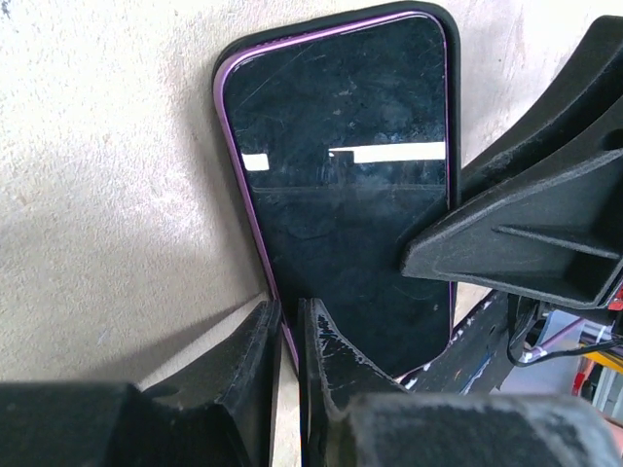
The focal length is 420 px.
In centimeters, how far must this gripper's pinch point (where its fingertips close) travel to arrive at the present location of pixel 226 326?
2.6

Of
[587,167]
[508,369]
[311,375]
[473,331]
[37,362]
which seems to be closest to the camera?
[311,375]

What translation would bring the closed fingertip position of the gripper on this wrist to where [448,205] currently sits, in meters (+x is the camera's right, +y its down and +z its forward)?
(0.058, -0.037, 0.009)

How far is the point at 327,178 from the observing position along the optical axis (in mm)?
134

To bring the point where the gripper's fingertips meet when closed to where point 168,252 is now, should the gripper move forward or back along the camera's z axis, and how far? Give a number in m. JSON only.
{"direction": "back", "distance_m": 0.020}

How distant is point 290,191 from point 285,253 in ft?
0.071

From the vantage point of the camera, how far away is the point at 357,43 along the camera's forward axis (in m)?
0.117

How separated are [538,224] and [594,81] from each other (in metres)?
0.055

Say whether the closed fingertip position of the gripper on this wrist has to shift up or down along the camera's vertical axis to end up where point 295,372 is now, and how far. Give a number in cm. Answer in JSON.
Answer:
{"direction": "down", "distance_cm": 3.6}

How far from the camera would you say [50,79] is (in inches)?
3.75

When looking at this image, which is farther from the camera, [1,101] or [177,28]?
[177,28]

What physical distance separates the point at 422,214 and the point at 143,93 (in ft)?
0.330

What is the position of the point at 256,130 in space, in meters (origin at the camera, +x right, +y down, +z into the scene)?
(-0.016, -0.029, 0.119)

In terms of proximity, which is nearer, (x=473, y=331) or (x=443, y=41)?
(x=443, y=41)

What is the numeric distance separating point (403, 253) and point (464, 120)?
12.2 cm

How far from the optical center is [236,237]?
0.145 m

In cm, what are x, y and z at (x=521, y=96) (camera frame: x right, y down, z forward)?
(14.5, -9.5, 28.8)

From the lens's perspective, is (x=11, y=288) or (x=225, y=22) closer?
(x=11, y=288)

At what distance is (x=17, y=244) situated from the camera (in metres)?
0.099

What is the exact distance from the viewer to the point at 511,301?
378 millimetres

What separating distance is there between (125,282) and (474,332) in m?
0.293

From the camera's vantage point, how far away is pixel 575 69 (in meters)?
0.161

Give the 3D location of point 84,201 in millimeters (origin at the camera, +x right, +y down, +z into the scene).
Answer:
(-58, -8, 107)

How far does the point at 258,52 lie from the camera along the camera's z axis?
0.111m

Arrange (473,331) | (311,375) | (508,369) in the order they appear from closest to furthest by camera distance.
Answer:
1. (311,375)
2. (473,331)
3. (508,369)

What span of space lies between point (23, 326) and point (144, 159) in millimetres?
52

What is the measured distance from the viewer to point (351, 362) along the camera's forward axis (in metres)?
0.088
